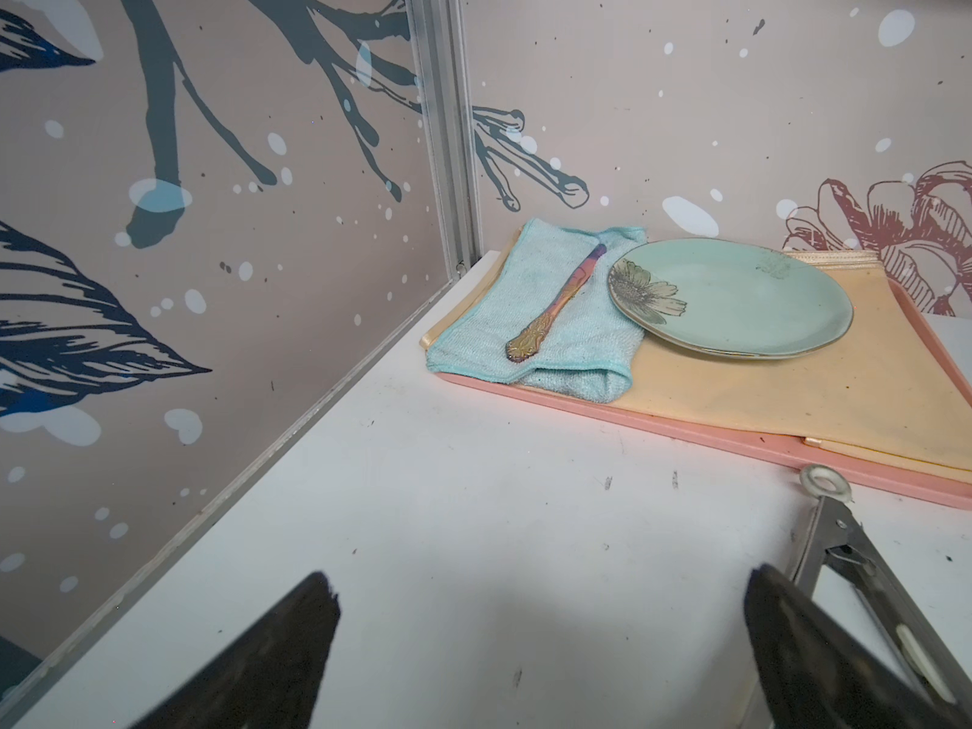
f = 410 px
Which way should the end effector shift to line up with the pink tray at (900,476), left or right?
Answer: Right.
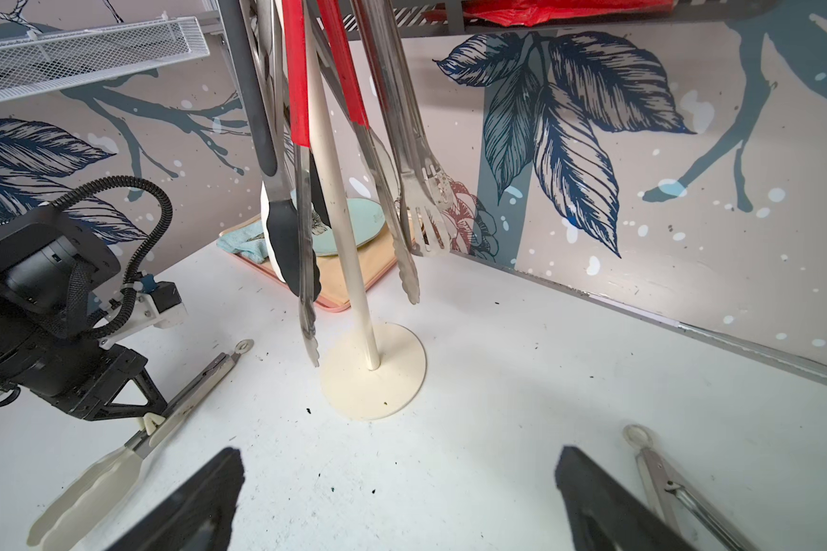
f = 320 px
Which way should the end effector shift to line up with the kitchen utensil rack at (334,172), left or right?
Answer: Left.
